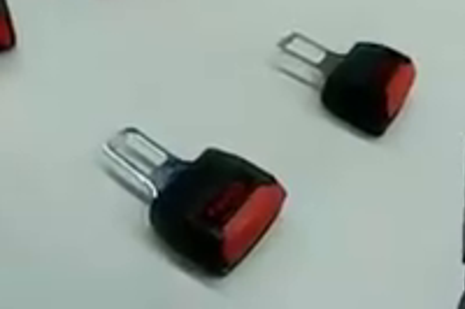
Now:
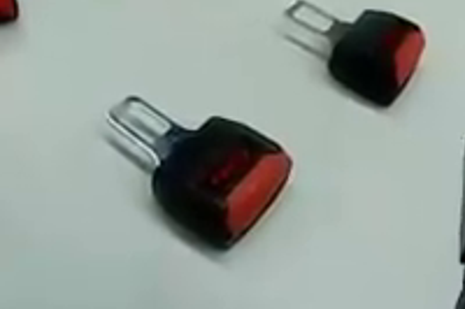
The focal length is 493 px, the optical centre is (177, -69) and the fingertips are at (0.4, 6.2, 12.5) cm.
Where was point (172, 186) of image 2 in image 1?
[169, 216]
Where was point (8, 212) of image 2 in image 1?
[7, 238]
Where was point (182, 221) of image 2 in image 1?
[179, 250]
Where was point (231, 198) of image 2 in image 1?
[227, 228]
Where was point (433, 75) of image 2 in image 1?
[423, 106]
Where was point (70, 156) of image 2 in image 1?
[68, 185]
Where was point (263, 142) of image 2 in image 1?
[258, 174]
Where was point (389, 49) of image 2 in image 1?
[381, 81]
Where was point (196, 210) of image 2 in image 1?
[193, 239]
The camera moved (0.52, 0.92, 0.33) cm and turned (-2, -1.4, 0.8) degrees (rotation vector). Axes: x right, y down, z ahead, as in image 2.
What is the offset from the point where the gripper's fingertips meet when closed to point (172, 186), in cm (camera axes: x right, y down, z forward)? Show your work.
In image 1: (169, 216)
Lens distortion: significant, but it mostly cancels in the depth
With the camera's turn undone = (169, 216) rotated by (2, 1.4, -0.8) degrees = (185, 193)
Shift in x = 185 − 172 = 13 px
Pixels from centre = 185 − 177 = 8 px
Depth = (focal length × move right − pixels from centre × move ahead) / shift = (493 × 0.52 − 8 × 0.33) / 13 = (256.36 − 2.64) / 13 = 253.72 / 13 = 19.5 cm
Right of the camera ≈ -0.2 cm
Down from the camera ≈ 11.2 cm
From the fingertips = (right, down, depth) − fingertips = (-0.2, 11.2, 19.5) − (0.4, 6.2, 12.5) = (-0.6, 5.0, 7.0) cm
If I closed now, would that point be between the fingertips? no
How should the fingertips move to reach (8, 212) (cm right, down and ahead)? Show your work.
In image 1: (7, 238)
Lens distortion: too large to triangulate
Depth by eye ≈ 18.9 cm
Right of the camera ≈ -7.7 cm
Down from the camera ≈ 12.9 cm
From the fingertips = (right, down, depth) − fingertips = (-7.7, 12.9, 18.9) − (0.4, 6.2, 12.5) = (-8.1, 6.7, 6.4) cm
If I closed now, would that point be between the fingertips? no
